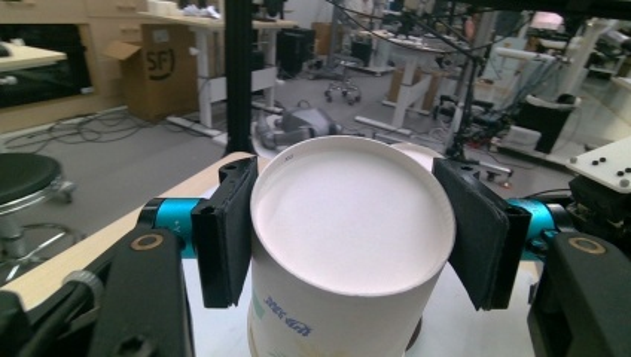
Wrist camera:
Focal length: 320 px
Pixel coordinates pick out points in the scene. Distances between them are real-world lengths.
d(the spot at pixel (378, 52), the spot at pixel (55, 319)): 404.4 cm
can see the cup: yes
